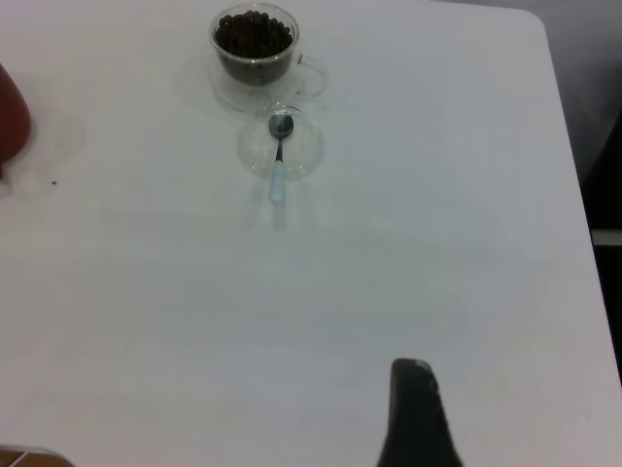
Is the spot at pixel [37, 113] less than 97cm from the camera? Yes.
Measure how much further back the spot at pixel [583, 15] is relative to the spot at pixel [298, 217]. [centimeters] 27.7cm.
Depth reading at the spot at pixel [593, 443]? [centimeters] 45.9cm.
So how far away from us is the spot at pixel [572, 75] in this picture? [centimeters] 94.0cm.
